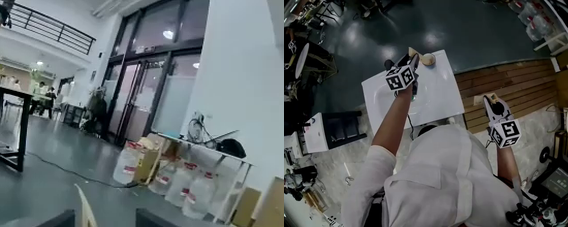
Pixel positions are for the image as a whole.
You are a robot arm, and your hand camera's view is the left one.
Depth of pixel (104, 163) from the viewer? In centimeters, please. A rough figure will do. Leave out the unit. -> 232
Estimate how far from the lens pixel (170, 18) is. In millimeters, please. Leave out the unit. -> 3937
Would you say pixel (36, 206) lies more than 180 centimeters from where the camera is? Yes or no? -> no
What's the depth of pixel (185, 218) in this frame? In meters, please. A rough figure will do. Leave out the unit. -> 1.42
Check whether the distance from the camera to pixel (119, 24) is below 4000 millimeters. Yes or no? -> no
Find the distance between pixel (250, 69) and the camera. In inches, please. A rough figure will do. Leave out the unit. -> 82
